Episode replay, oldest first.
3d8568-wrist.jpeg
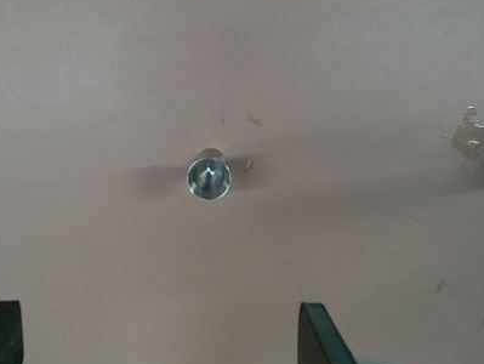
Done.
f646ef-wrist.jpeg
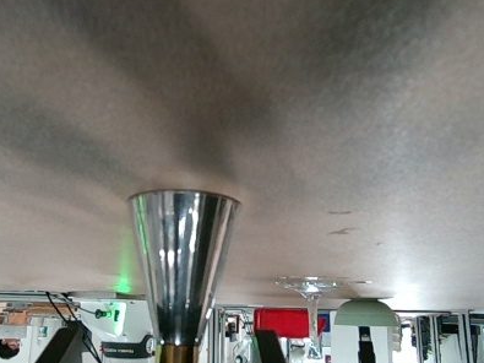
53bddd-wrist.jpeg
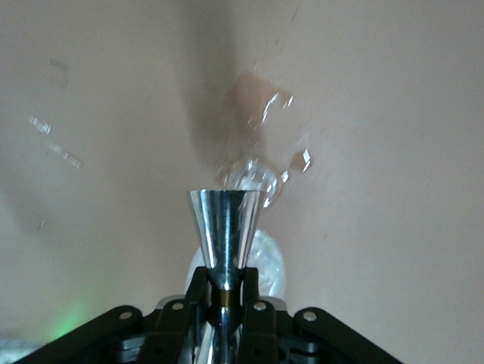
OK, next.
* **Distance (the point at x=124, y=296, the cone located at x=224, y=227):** 46 cm
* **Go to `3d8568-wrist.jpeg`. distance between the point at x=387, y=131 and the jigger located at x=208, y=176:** 27 cm
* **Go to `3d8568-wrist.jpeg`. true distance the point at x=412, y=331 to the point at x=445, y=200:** 19 cm
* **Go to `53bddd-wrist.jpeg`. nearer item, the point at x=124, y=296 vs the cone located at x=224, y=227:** The cone located at x=224, y=227
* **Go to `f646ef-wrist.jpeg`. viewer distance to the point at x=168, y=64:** 7 cm
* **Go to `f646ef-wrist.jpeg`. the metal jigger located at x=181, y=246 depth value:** 15 cm
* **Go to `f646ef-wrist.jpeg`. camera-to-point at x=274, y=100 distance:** 9 cm
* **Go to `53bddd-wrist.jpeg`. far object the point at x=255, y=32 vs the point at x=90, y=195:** The point at x=90, y=195
